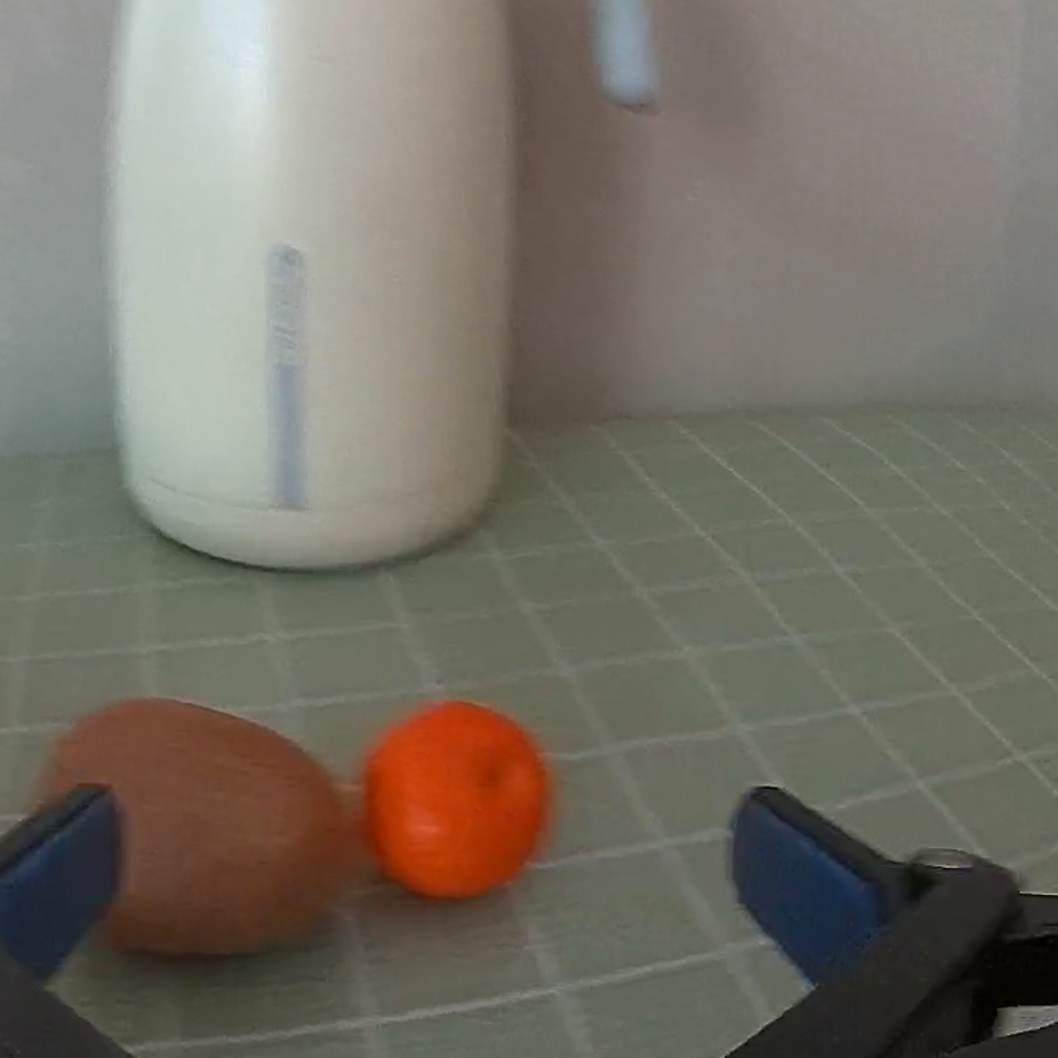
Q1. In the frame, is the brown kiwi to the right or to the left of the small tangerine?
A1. Left

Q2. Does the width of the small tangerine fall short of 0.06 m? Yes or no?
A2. Yes

